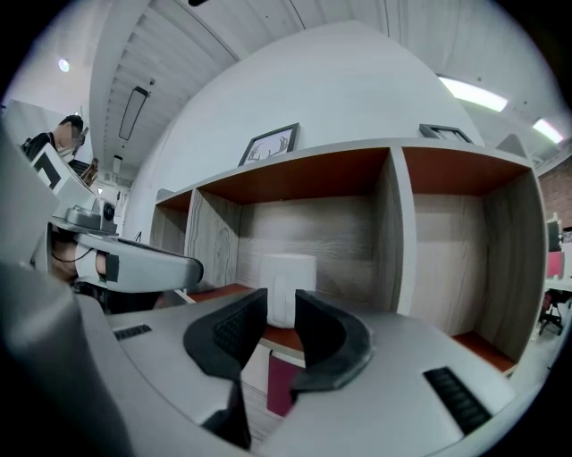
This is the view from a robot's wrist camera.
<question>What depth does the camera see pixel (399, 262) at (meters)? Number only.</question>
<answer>0.090</answer>
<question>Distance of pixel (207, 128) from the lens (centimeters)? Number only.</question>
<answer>56.2</answer>
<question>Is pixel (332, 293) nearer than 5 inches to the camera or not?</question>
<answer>no</answer>
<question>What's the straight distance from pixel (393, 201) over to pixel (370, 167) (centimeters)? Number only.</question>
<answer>5.3</answer>
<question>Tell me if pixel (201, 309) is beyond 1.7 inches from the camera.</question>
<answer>yes</answer>
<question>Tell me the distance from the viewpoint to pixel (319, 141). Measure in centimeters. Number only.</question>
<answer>27.4</answer>
